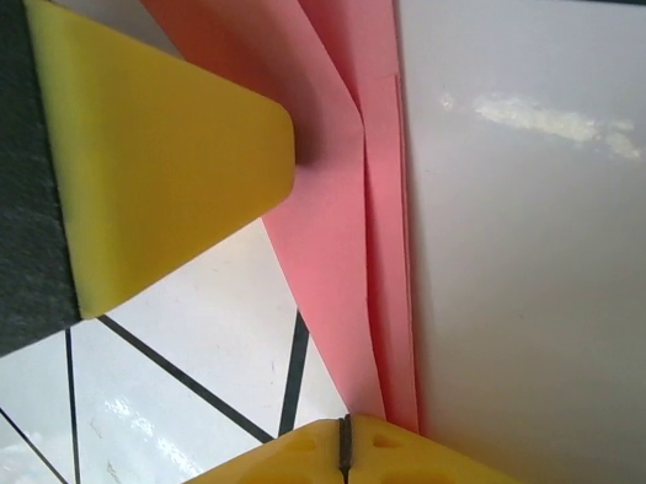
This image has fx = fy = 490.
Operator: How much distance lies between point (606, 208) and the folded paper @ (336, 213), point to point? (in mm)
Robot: 43 mm.
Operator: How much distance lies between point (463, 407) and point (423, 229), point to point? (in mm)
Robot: 32 mm.
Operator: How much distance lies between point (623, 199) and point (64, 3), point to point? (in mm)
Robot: 138 mm.
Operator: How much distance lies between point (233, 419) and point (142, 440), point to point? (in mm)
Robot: 52 mm.
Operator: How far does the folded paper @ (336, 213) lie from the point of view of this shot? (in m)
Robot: 0.087 m.
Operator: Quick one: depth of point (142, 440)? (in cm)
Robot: 15.5 cm.
